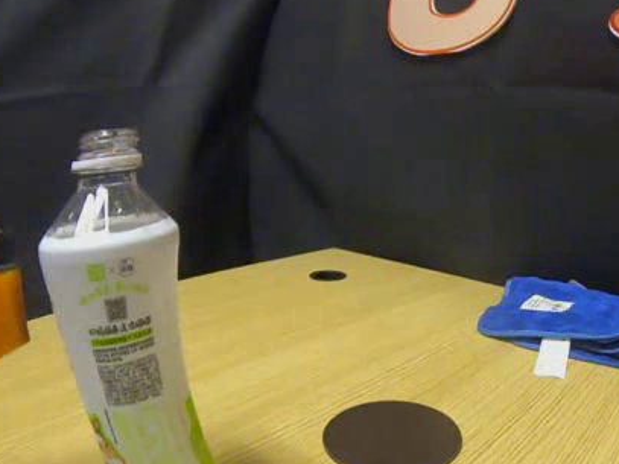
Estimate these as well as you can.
point x=311, y=298 or point x=478, y=323 nearer to camera
Answer in JSON. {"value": "point x=478, y=323"}
i need the depth for point x=231, y=193
I need it in m. Answer in JSON. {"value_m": 1.106}
Who's closer to the camera, point x=415, y=180 or point x=487, y=228? Answer in JSON. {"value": "point x=487, y=228"}
What depth does the camera see point x=586, y=241 at, in m? Answer in JSON. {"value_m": 0.504}
Point x=487, y=228 to point x=478, y=323, how far, in m? Answer in JSON. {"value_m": 0.194}
What is the depth value of point x=577, y=181, in m? Answer in JSON. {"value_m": 0.507}
